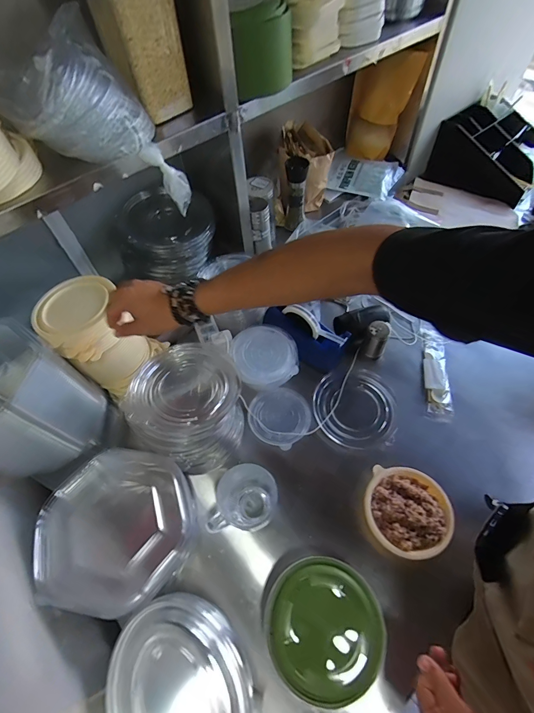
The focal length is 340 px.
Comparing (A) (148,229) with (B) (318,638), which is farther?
(A) (148,229)

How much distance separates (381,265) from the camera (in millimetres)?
332

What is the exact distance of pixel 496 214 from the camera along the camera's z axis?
3.672ft

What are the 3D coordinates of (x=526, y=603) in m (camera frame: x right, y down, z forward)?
(0.287, 0.272, 0.371)

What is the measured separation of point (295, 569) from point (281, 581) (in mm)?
27

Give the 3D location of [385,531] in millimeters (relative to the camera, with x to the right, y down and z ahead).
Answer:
(211, 311, 598)

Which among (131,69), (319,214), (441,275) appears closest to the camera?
(441,275)

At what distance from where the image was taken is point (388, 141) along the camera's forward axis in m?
1.102

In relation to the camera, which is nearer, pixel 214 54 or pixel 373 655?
pixel 373 655

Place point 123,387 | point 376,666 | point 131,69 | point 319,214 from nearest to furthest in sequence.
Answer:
point 376,666 → point 131,69 → point 123,387 → point 319,214

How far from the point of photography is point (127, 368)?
736 millimetres

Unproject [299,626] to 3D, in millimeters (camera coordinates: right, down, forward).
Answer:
(48, 393, 489)

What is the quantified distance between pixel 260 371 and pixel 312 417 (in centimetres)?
16.5

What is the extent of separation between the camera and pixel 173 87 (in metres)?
0.573

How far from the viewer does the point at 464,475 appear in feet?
2.327

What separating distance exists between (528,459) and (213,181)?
36.27 inches

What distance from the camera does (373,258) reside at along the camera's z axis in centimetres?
33.9

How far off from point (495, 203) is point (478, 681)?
4.181 feet

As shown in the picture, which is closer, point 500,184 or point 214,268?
point 214,268

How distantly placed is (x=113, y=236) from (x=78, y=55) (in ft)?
1.294

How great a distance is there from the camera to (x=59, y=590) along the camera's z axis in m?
0.493

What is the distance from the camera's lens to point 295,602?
0.506 metres

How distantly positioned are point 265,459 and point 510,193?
1.220m
